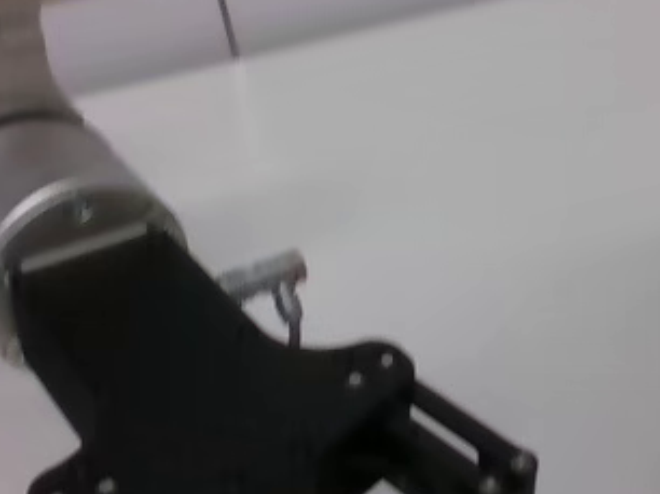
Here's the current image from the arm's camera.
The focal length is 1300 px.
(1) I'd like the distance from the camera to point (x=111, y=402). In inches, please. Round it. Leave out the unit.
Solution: 11
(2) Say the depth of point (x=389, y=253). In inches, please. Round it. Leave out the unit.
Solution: 23
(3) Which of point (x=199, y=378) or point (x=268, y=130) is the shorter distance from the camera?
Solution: point (x=199, y=378)
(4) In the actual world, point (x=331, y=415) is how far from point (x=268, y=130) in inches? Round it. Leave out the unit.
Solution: 17
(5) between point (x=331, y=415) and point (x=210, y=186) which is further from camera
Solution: point (x=210, y=186)
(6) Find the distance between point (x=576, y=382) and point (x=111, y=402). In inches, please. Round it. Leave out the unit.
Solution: 10
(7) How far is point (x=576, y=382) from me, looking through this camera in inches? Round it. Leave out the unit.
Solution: 19
